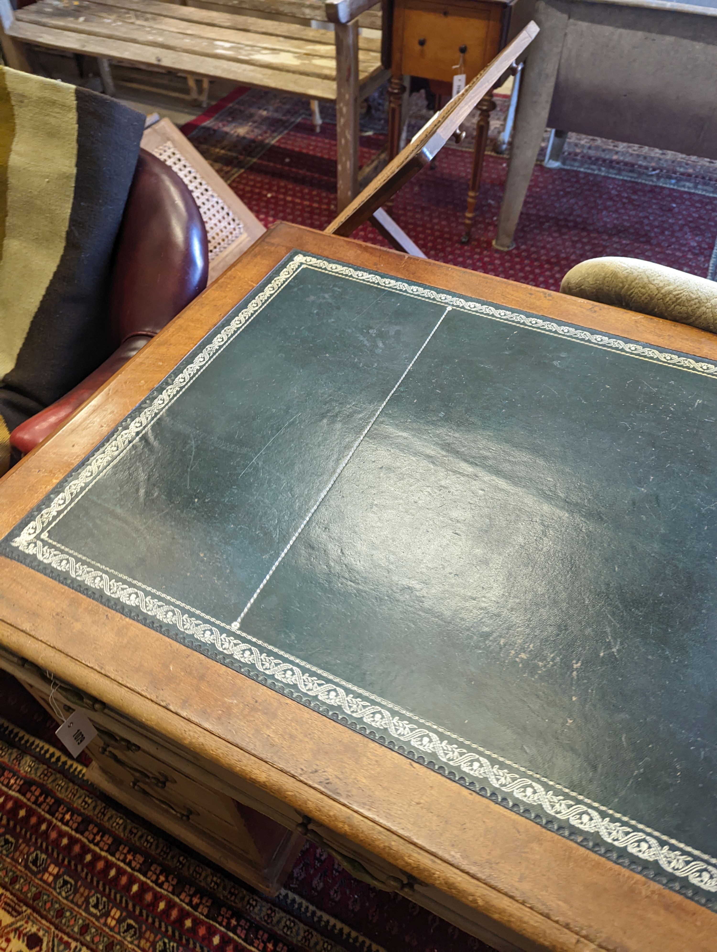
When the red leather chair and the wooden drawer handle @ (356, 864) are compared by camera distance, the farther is the red leather chair.
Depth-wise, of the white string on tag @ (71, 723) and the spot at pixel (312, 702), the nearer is the spot at pixel (312, 702).
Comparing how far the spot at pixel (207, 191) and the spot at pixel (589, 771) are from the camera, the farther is the spot at pixel (207, 191).
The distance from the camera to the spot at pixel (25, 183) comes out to 1.50 metres.
